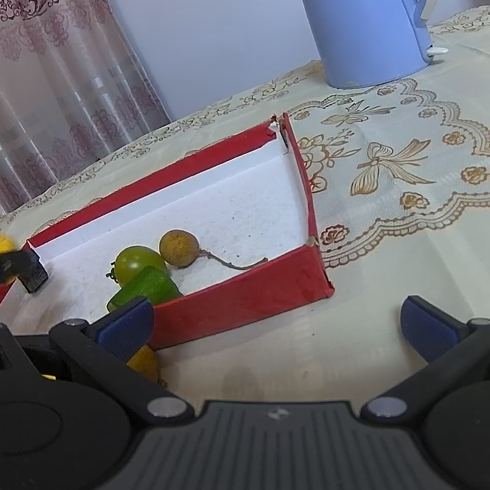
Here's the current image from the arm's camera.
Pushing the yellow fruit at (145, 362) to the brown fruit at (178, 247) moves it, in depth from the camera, farther
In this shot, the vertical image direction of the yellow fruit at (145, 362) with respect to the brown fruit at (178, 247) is down.
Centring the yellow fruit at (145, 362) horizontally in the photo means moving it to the right.
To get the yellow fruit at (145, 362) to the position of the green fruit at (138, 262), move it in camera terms 0.02 m to the left, 0.04 m up and 0.06 m forward.
